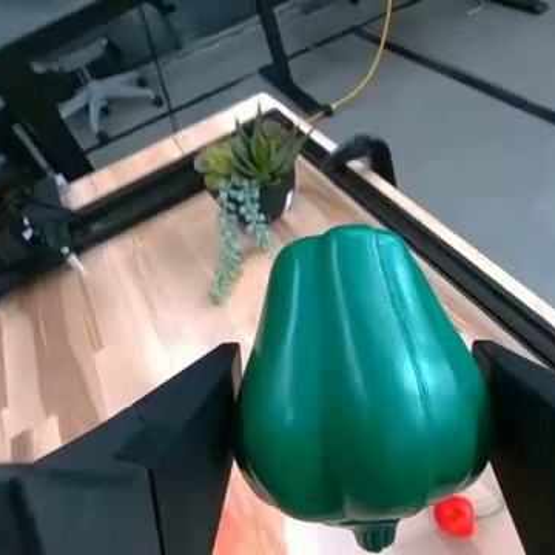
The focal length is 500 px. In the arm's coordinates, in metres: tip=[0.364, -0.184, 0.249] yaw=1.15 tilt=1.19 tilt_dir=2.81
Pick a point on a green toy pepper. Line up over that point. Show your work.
Green toy pepper: pixel (364, 409)
Where the gripper would land: (363, 363)
Offset right in the image ≈ 0.002 m
Offset up in the image ≈ -0.023 m
Image right, in the arm's axes = (cos(yaw), sin(yaw)) = (cos(1.15), sin(1.15)) = (0.408, 0.913)
Image up, in the arm's axes = (-sin(yaw), cos(yaw)) = (-0.913, 0.408)
Move = offset right * image right + offset up * image up = 0.002 * (0.408, 0.913) + (-0.023) * (-0.913, 0.408) = (0.022, -0.008) m
New position = tip + move = (0.364, -0.184) + (0.022, -0.008) = (0.386, -0.192) m
Distance to move = sqrt(0.022^2 + (-0.008)^2) = 0.023 m
Lined up before moving (within 0.02 m)? 0.023 >= 0.02, so no
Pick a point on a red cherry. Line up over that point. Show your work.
Red cherry: pixel (454, 515)
Where the gripper would land: (363, 363)
Offset right in the image ≈ 0.022 m
Offset up in the image ≈ 0.058 m (measured in the arm's xy plane; from this camera angle, the point appears below the landing spot)
Image right, in the arm's axes = (cos(yaw), sin(yaw)) = (cos(1.15), sin(1.15)) = (0.408, 0.913)
Image up, in the arm's axes = (-sin(yaw), cos(yaw)) = (-0.913, 0.408)
Move = offset right * image right + offset up * image up = 0.022 * (0.408, 0.913) + 0.058 * (-0.913, 0.408) = (-0.044, 0.044) m
New position = tip + move = (0.364, -0.184) + (-0.044, 0.044) = (0.320, -0.140) m
Distance to move = sqrt((-0.044)^2 + 0.044^2) = 0.062 m
Lined up before moving (within 0.02 m)? 0.062 >= 0.02, so no
